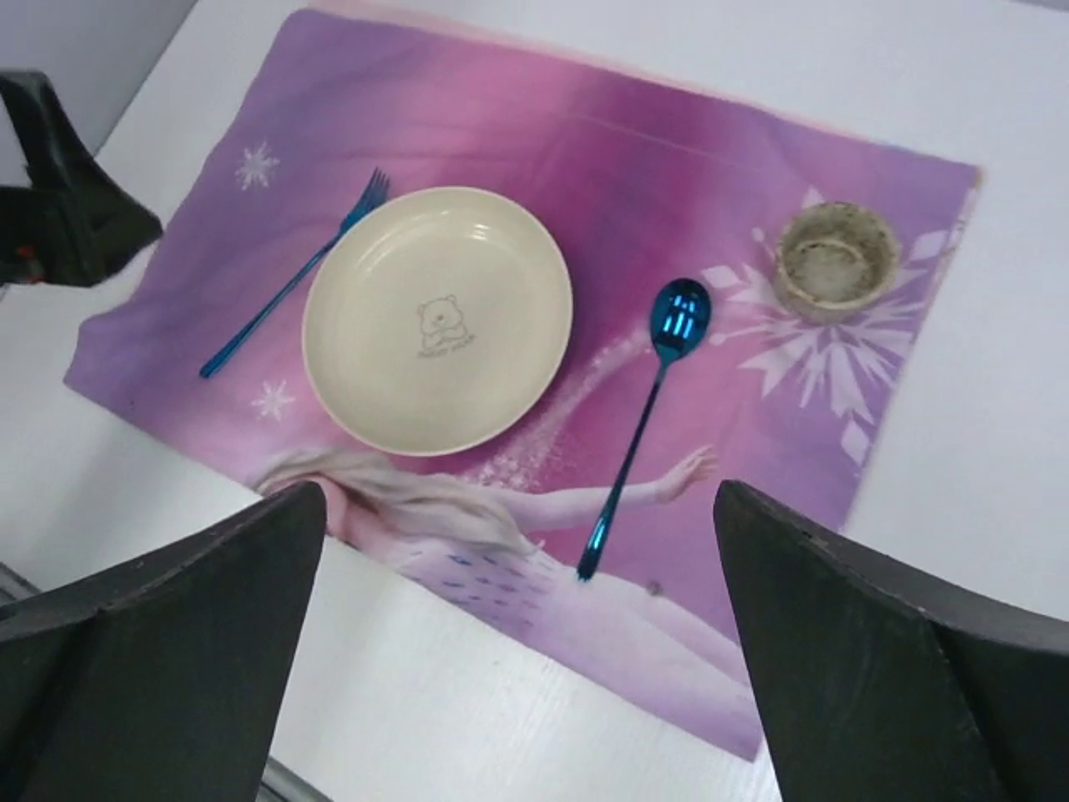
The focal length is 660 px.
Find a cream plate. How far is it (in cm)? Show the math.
Location: (440, 309)
Opposite edges: (337, 421), (537, 221)
Size in the image = sqrt((537 - 337)**2 + (421 - 221)**2) = 283 px
Physical size ~ 19.9 cm
Distance from the camera = focal length * physical size / size in the image = 660 * 19.9 / 283 = 46.4 cm
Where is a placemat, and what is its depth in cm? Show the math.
Location: (655, 182)
Opposite edges: (405, 575), (604, 71)
Size in the image = sqrt((604 - 405)**2 + (575 - 71)**2) = 542 px
Physical size ~ 40.7 cm
Distance from the camera = focal length * physical size / size in the image = 660 * 40.7 / 542 = 49.6 cm
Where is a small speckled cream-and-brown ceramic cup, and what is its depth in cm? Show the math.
Location: (837, 251)
Opposite edges: (831, 322), (843, 203)
Size in the image = sqrt((843 - 831)**2 + (322 - 203)**2) = 120 px
Physical size ~ 7.6 cm
Distance from the camera = focal length * physical size / size in the image = 660 * 7.6 / 120 = 41.8 cm
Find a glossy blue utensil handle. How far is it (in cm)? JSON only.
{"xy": [592, 555], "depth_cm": 41.7}
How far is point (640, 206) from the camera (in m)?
0.474
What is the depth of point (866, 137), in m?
0.455
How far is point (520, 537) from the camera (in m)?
0.429
